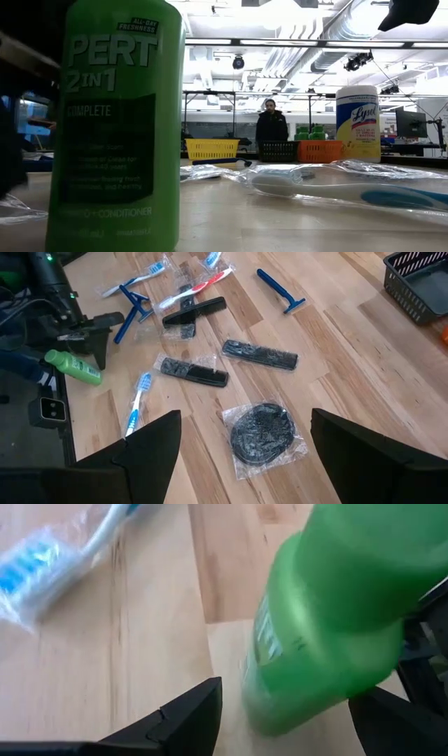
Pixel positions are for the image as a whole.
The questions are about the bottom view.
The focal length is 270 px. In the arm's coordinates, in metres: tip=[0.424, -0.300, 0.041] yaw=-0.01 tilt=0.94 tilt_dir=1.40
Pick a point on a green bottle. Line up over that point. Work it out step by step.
Green bottle: at (343, 622)
Spot straight below the gripper: (286, 695)
Error right in the picture ~ -0.007 m, ignoring height (the point only appears right of the landing spot because of the viewpoint)
Error up in the picture ~ -0.011 m, ignoring height (the point only appears above the landing spot because of the viewpoint)
Picture right, in the arm's axes = (cos(yaw), sin(yaw)) = (cos(-0.01), sin(-0.01)) = (1.000, -0.010)
Picture up, in the arm's axes = (-sin(yaw), cos(yaw)) = (0.010, 1.000)
Move = error right * picture right + error up * picture up = -0.007 * (1.000, -0.010) + (-0.011) * (0.010, 1.000) = (-0.007, -0.011) m
New position = tip + move = (0.424, -0.300) + (-0.007, -0.011) = (0.417, -0.311) m
Length of the move = sqrt((-0.007)**2 + (-0.011)**2) = 0.013 m
Lined up to begin with (within 0.02 m)? 0.013 < 0.02, so yes
